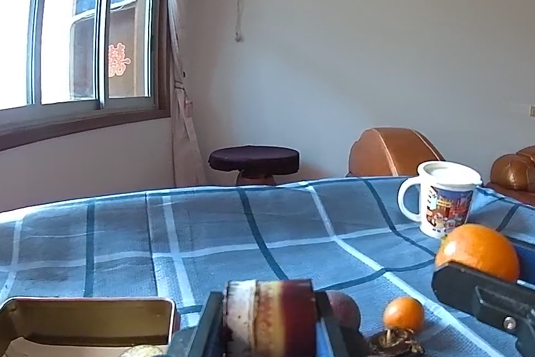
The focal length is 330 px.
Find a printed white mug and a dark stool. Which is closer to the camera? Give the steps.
Printed white mug: at (443, 198), depth ≈ 42.0 cm
Dark stool: at (254, 159), depth ≈ 206.7 cm
Compare the depths: 42.0 < 206.7
Closer: printed white mug
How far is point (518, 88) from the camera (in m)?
2.035
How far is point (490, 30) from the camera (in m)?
1.936
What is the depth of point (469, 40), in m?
2.008
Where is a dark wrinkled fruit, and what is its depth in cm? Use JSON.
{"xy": [396, 343], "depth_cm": 21.2}
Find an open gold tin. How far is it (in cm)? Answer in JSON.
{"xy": [85, 305], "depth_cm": 21.9}
